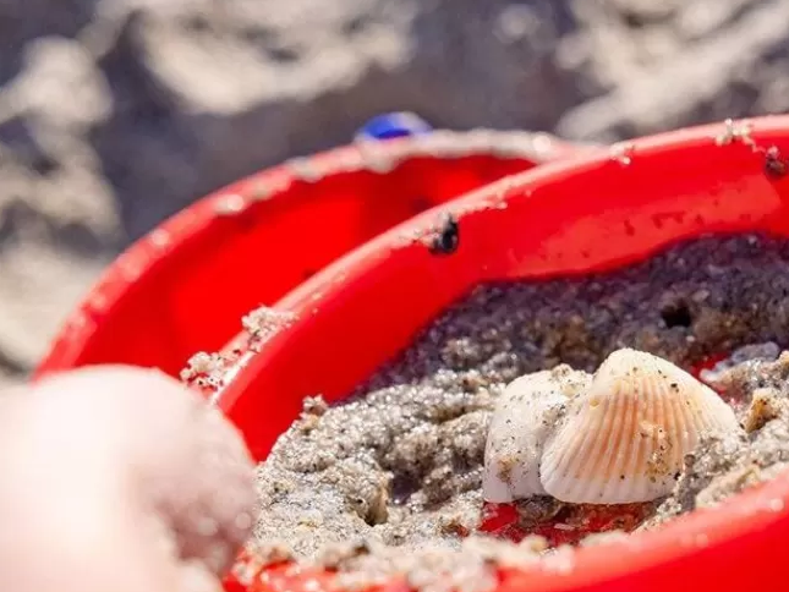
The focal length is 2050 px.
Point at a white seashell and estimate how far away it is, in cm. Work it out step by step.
Pixel: (633, 431)
Endpoints: (542, 484), (706, 387)
Size in pixels = √((706 − 542)² + (484 − 387)²) = 191 px
True size ≈ 3.6 cm
Distance from the camera = focal length × true size ÷ size in pixels = 2050 × 3.6 ÷ 191 = 38.6 cm
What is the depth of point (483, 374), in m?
0.44
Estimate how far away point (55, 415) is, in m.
0.31
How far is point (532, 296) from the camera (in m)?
0.45
